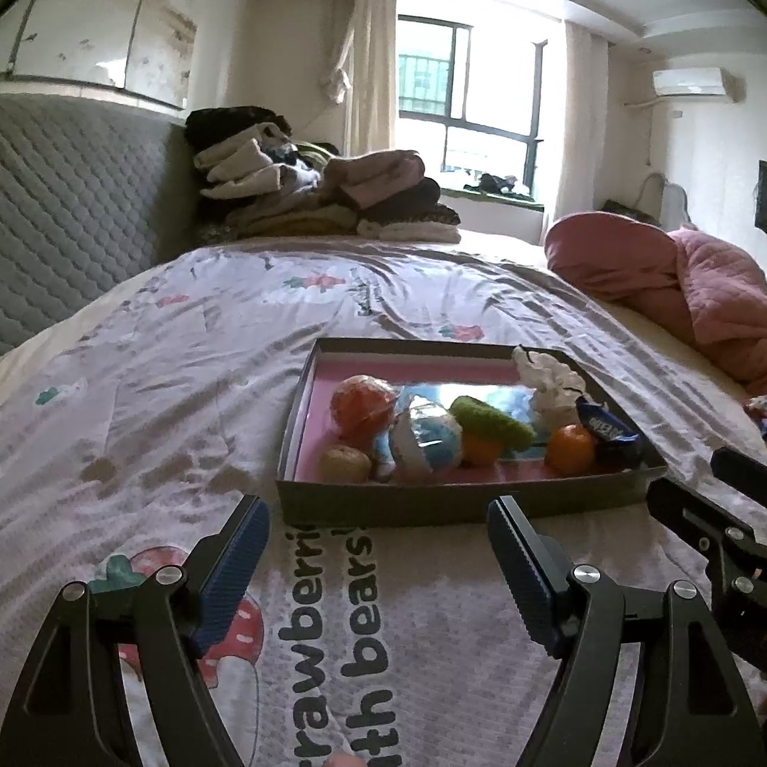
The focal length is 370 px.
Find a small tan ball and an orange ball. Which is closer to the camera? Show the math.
Small tan ball: pixel (345, 464), depth ≈ 23.1 cm
Orange ball: pixel (363, 405), depth ≈ 25.7 cm
Depths: 23.1 < 25.7
Closer: small tan ball
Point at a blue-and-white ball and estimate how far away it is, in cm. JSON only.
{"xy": [426, 440], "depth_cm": 21.9}
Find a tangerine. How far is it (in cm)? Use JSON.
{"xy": [481, 452], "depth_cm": 25.9}
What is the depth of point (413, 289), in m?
0.644
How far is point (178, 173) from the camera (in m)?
0.950
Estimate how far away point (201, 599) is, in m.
0.065
